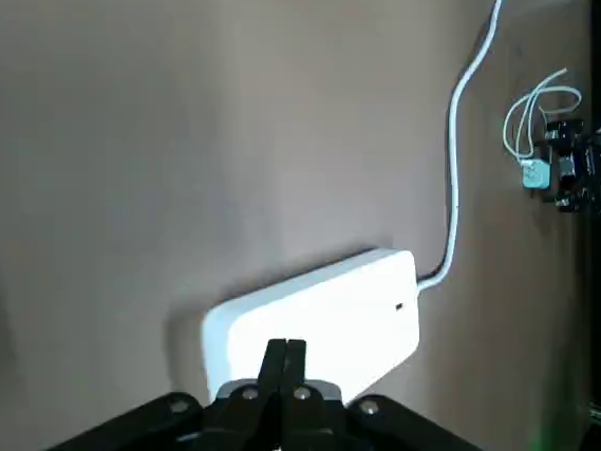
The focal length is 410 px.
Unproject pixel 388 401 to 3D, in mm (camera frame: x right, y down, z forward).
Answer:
(22, 44, 102)

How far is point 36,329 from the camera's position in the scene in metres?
0.168

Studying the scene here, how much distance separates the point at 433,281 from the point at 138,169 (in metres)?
0.297

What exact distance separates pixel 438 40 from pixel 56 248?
397 millimetres

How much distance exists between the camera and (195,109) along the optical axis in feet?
0.721

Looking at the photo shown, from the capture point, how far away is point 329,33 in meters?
0.295

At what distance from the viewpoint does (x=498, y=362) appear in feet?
1.822

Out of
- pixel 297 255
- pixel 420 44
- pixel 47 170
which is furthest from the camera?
pixel 420 44

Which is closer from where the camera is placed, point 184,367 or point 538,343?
point 184,367

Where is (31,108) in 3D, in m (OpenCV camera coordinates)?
(-0.108, -0.047, 0.166)

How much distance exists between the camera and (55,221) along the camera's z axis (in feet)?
0.567

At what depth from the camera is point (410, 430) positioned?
0.300 ft

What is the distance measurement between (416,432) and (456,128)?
0.415 metres

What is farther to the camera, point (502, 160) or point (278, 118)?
point (502, 160)

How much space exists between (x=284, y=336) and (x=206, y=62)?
0.157m

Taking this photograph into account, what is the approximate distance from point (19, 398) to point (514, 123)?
639 mm

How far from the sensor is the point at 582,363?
98.7 centimetres

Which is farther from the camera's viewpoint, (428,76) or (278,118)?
(428,76)

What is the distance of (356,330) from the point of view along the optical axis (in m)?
0.275

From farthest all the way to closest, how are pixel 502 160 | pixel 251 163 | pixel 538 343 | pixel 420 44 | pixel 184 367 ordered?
pixel 538 343 → pixel 502 160 → pixel 420 44 → pixel 251 163 → pixel 184 367

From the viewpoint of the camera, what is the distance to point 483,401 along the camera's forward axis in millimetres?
520

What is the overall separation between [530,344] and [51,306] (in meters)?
0.712

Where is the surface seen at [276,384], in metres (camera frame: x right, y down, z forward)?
(-0.007, 0.046, 0.119)
